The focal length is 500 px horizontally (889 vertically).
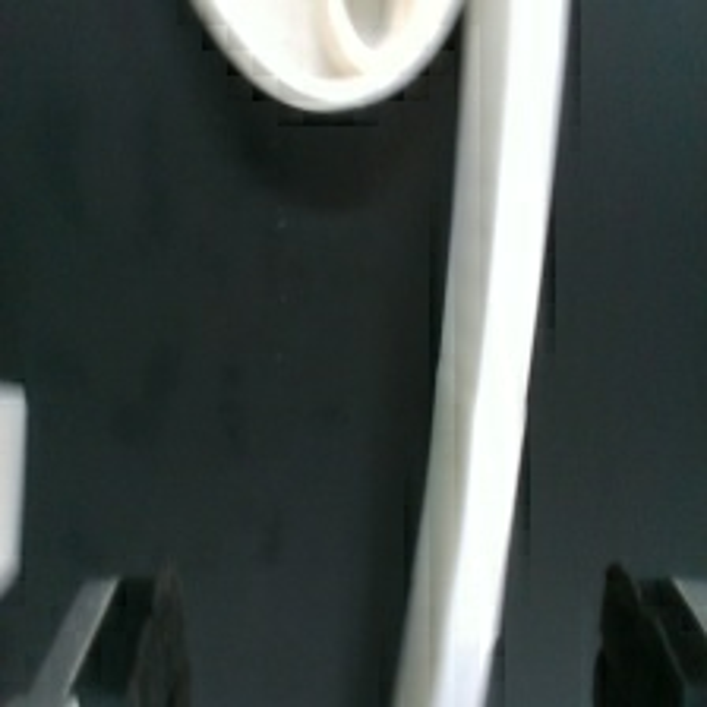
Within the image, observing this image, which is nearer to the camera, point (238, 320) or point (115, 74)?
point (115, 74)

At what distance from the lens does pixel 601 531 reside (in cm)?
23.9

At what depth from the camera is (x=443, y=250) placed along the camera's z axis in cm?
19.6

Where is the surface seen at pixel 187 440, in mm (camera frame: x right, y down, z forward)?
(-61, 19, 178)

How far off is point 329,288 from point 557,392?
0.353 ft

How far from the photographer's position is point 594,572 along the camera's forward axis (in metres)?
0.242

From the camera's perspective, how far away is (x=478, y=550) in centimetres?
18.3

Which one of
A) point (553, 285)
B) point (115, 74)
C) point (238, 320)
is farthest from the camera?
point (553, 285)

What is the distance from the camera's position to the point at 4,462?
0.162 m

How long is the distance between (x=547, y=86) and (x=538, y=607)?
137 millimetres

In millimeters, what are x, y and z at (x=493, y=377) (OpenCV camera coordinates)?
(48, 6, 176)

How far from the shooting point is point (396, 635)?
8.45 inches

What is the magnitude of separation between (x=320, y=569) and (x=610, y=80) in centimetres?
16.5

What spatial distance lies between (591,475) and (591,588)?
3.4 cm

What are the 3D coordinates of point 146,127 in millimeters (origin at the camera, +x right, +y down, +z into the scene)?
(-68, -40, 161)

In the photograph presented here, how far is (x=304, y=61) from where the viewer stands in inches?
6.56

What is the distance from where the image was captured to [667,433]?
243 millimetres

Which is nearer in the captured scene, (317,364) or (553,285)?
(317,364)

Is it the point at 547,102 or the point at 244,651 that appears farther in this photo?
the point at 244,651

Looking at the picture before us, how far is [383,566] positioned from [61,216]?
0.451ft

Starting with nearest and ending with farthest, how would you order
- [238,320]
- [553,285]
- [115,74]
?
[115,74] < [238,320] < [553,285]

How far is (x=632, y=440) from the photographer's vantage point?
0.238 metres
